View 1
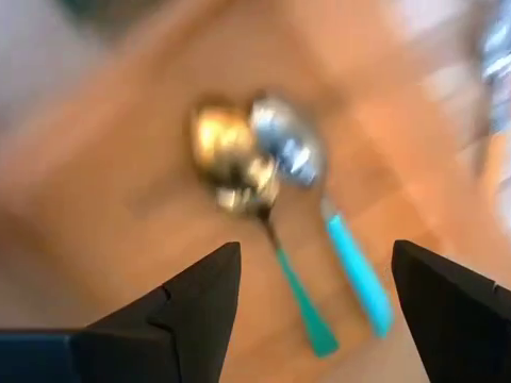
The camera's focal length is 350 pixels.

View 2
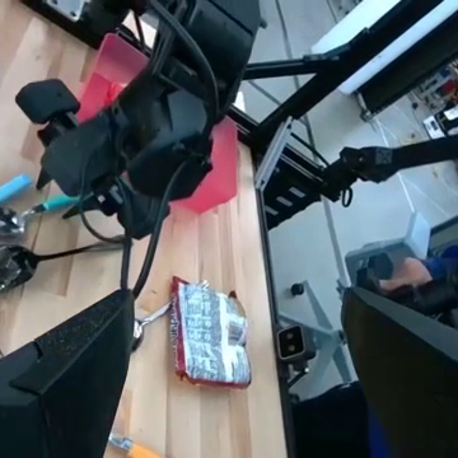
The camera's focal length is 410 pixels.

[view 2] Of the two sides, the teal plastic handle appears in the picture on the left.
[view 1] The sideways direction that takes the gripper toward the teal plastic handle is right.
